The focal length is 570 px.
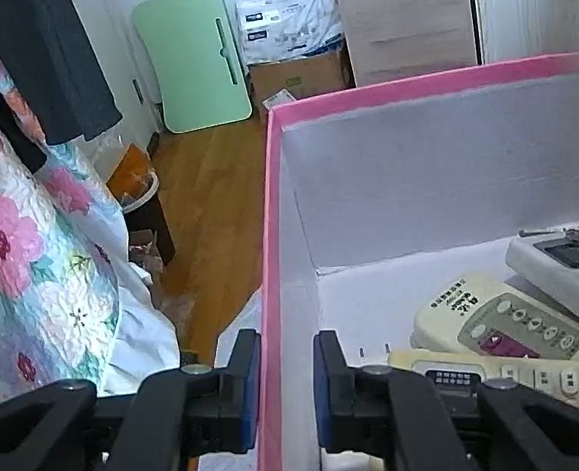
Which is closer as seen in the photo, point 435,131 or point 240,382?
point 240,382

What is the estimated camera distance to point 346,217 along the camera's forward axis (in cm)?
31.8

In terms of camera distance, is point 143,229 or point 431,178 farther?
point 143,229

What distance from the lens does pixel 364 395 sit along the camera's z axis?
0.347 ft

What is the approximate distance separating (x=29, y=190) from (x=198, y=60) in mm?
1529

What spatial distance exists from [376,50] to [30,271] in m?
1.435

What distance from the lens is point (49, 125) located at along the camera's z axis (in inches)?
32.64

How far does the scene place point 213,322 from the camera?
1.441 m

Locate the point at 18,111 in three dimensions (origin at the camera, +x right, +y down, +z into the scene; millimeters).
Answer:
(-450, -203, 856)

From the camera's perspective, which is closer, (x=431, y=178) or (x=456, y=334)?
(x=456, y=334)

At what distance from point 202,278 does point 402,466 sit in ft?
5.075

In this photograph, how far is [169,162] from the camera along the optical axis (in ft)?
7.383

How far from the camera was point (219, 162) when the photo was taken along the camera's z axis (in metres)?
2.127

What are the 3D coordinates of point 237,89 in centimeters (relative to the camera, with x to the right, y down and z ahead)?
(-21.9, -60.8, 232.7)

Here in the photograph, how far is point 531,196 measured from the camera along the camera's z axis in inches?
12.12

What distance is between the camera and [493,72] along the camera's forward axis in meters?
0.268

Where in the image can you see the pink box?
(270,274)

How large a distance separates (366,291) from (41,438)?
0.264 m
